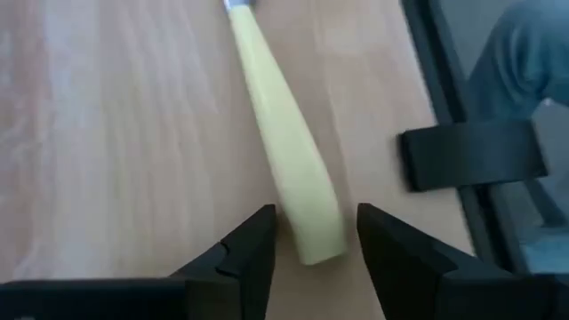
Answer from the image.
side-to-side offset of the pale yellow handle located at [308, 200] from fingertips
My estimate is 0.2 centimetres to the left.

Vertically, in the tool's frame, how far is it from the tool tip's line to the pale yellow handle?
Estimate: 0.6 centimetres up.

